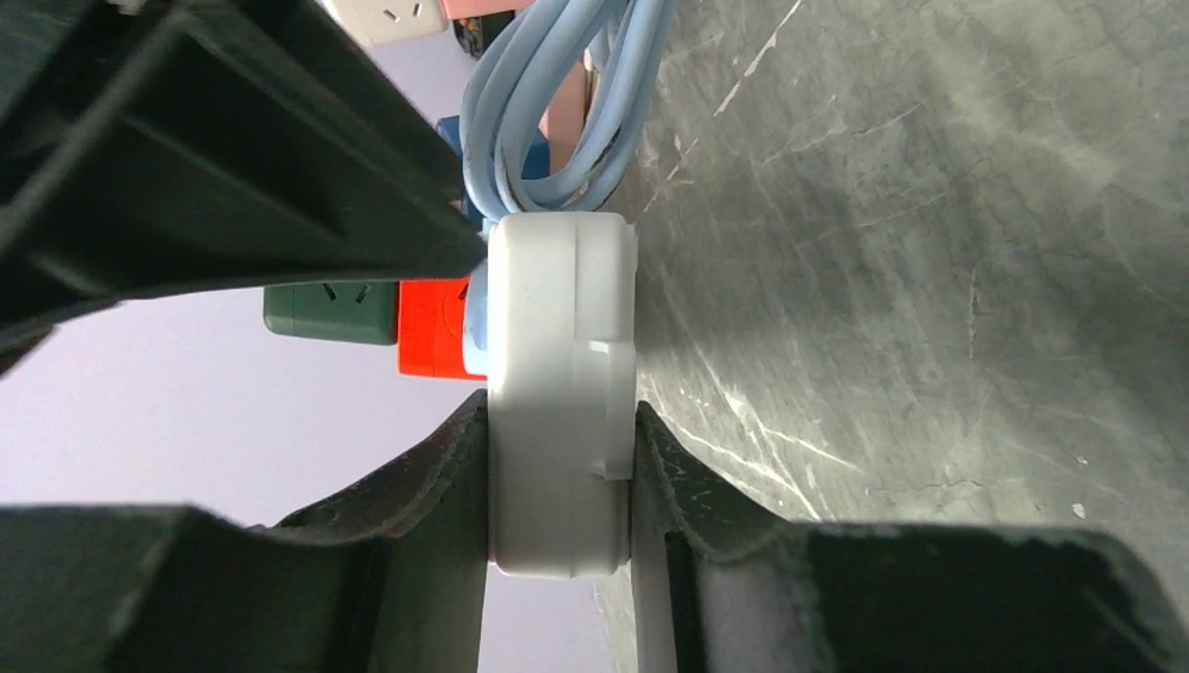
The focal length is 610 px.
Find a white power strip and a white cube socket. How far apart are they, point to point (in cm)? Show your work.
White power strip: at (373, 31), depth ≈ 31.5 cm
White cube socket: at (562, 253), depth ≈ 12.0 cm
Difference across the image ≈ 18.1 cm
Depth difference = 31.5 - 12.0 = 19.5 cm
Straight-line distance = √(difference across the image² + depth difference²) = √(18.1² + 19.5²) = 26.6 cm
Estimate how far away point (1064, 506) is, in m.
0.128
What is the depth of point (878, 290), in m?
0.171
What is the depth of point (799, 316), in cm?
21.0
